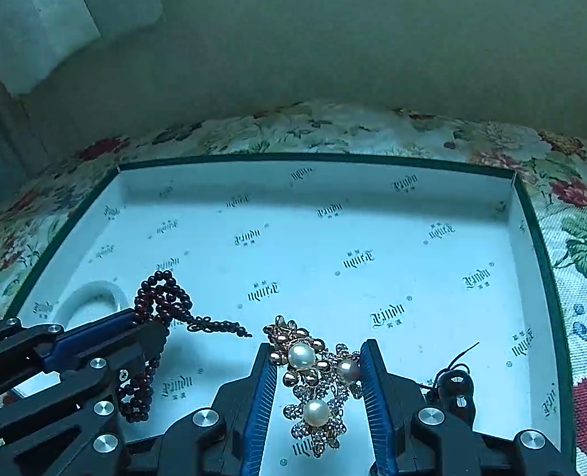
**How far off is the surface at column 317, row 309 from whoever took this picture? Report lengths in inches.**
7.2 in

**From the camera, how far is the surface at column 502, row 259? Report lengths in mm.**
182 mm

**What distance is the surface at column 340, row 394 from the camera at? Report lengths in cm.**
11.0 cm

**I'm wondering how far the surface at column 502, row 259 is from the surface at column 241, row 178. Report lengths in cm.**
19.4 cm

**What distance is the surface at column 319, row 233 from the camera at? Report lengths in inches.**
8.8 in

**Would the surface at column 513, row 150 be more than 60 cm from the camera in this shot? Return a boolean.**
false

